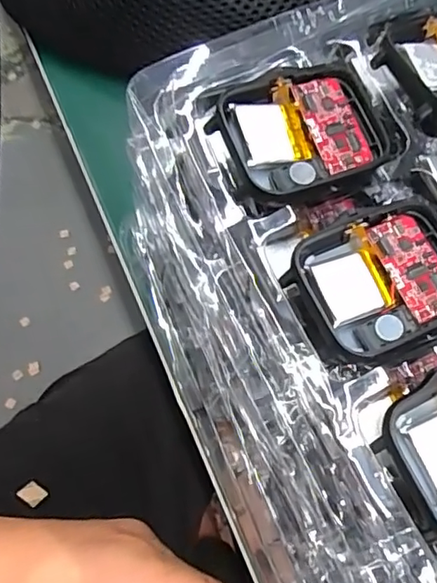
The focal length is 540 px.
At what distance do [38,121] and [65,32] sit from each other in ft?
3.039

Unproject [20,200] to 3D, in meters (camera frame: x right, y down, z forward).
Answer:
(-0.349, -0.158, 1.121)

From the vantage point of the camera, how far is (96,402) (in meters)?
0.484

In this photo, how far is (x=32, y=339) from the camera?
3.346 feet

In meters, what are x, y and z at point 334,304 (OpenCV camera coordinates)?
(0.031, 0.004, 0.137)

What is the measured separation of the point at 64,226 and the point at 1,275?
0.458 feet

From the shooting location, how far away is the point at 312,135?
0.156 m

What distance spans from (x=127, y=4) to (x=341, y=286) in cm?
18.8

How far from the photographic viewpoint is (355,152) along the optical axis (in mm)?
154

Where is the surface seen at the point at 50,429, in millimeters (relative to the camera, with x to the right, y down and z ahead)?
(-132, 117, 475)

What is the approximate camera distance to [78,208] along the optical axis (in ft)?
3.567

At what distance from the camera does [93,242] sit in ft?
3.472

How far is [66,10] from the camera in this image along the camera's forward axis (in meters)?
0.279

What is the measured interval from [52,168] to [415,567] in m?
1.095

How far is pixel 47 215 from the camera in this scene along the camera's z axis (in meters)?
1.093

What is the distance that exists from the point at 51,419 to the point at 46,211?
686mm

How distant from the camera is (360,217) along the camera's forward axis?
0.143 metres
